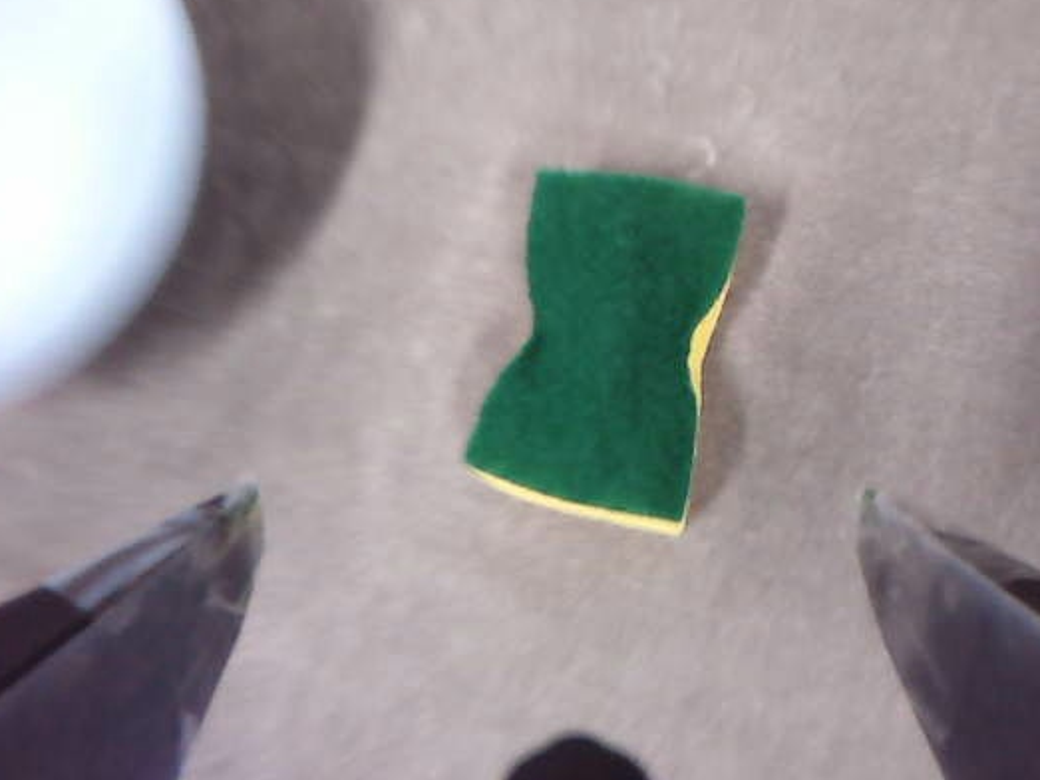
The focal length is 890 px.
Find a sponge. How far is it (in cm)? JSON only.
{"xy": [607, 343], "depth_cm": 26.0}
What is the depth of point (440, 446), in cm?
29.7
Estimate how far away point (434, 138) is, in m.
0.33
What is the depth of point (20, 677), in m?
0.08
